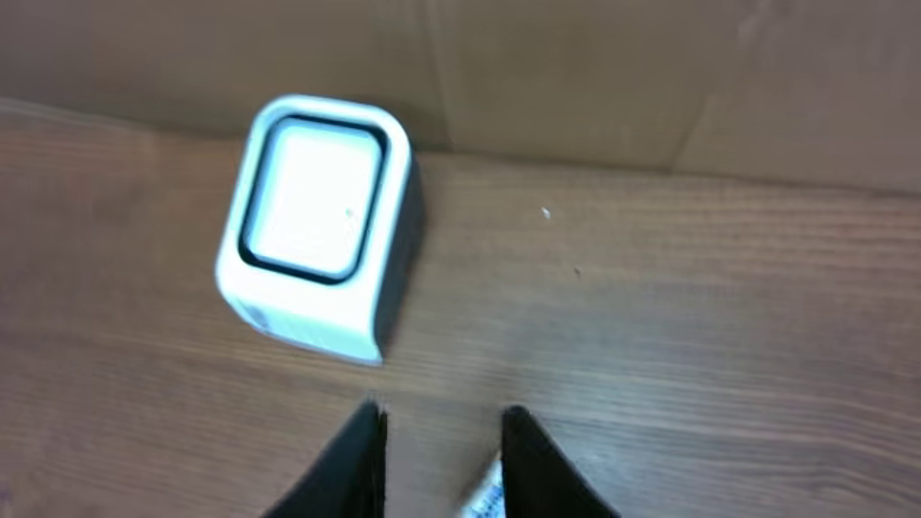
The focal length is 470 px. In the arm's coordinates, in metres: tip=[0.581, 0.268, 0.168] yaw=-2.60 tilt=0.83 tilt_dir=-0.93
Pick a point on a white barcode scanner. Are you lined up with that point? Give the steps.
White barcode scanner: pixel (321, 239)
Where the gripper would land if lowered vertically: (490, 443)
Gap right in the picture ≈ -0.080 m
Gap up in the picture ≈ 0.092 m
Picture right, in the arm's axes = (cos(yaw), sin(yaw)) = (cos(-2.60), sin(-2.60)) = (-0.857, -0.516)
Picture up, in the arm's axes = (-sin(yaw), cos(yaw)) = (0.516, -0.857)
Move = gap right × picture right + gap up × picture up = -0.080 × (-0.857, -0.516) + 0.092 × (0.516, -0.857) = (0.116, -0.038) m
Goal = tip + move = (0.581, 0.268) + (0.116, -0.038) = (0.697, 0.230) m
Distance to move = √(0.116² + (-0.038)²) = 0.122 m
Lined up (within 0.02 m)? 0.122 ≥ 0.02, so no
